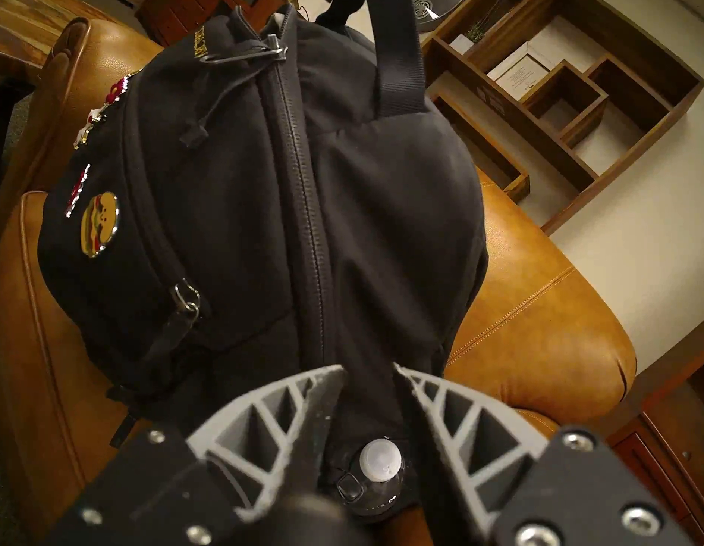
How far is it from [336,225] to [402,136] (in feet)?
0.152

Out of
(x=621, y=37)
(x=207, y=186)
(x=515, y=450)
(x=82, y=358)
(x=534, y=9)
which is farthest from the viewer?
(x=534, y=9)

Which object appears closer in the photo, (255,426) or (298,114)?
(255,426)

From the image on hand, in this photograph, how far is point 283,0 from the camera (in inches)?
83.94

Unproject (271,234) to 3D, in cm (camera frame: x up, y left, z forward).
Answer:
(1.4, 2.9, 13.2)

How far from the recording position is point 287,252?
0.134m

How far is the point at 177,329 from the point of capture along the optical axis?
0.136 m

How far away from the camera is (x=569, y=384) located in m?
0.685

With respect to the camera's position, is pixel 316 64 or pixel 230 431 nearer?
pixel 230 431

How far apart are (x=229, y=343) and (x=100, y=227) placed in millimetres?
71

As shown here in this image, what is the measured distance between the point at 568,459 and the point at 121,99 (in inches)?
9.24

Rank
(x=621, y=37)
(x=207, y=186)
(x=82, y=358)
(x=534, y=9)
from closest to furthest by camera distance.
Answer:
(x=207, y=186), (x=82, y=358), (x=621, y=37), (x=534, y=9)

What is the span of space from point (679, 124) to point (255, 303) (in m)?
2.127

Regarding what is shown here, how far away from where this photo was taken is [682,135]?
138.3cm

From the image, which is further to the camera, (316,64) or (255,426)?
(316,64)

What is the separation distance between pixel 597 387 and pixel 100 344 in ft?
2.768

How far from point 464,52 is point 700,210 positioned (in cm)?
134.9

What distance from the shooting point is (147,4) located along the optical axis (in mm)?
2825

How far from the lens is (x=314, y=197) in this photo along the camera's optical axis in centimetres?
13.5

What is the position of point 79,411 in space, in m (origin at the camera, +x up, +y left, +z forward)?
(-0.120, 0.238, 0.287)

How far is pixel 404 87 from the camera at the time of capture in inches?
5.84

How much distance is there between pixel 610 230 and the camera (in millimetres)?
1532

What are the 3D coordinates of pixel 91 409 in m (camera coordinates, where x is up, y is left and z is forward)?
(-0.119, 0.228, 0.292)
